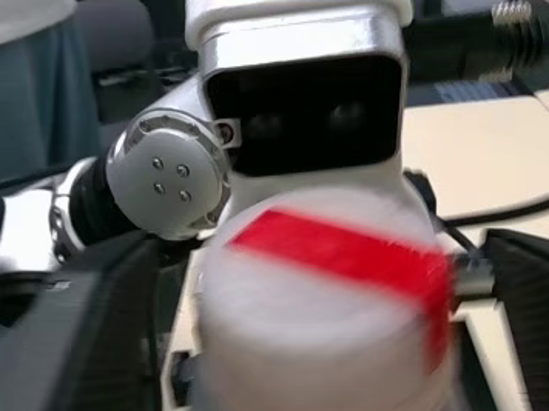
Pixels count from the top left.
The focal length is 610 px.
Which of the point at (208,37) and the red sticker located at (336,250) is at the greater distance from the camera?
The point at (208,37)
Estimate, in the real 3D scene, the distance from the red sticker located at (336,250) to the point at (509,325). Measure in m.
0.032 meters
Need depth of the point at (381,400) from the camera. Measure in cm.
8.5 centimeters
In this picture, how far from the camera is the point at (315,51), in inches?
4.4 inches
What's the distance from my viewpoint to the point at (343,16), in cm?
11.3 centimeters
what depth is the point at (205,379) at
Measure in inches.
3.9 inches
